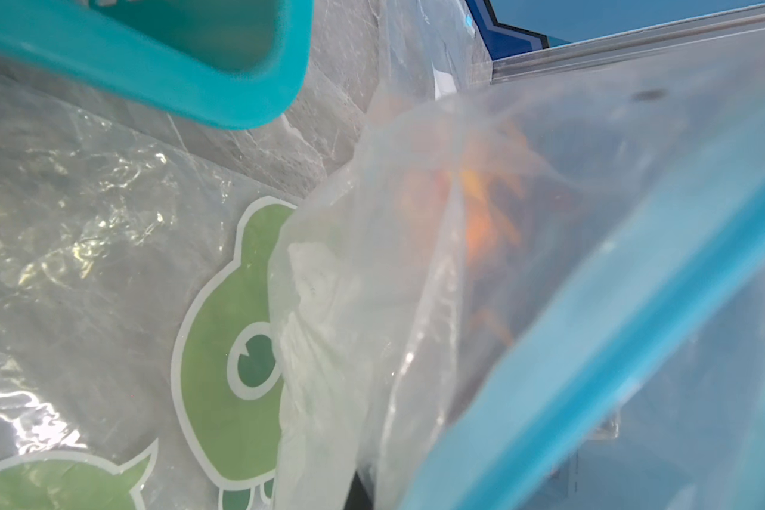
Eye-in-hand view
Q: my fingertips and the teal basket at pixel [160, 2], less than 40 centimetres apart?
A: Yes.
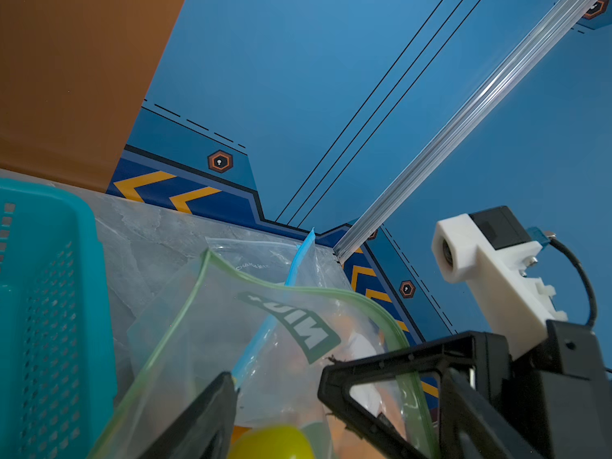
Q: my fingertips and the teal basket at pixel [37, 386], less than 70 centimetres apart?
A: Yes.
